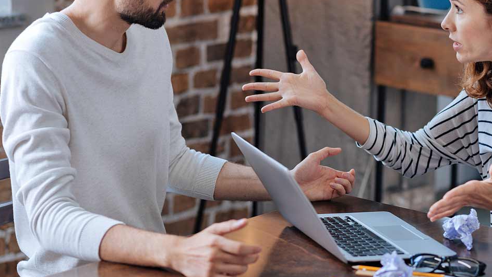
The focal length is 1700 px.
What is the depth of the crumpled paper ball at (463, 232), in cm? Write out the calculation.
Edge pixels: (470, 209), (470, 250)
True size ≈ 7.3 cm
Size in pixels = 250 - 209 = 41 px
Depth = focal length · true size / size in pixels = 1700 · 7.3 / 41 = 302.7 cm
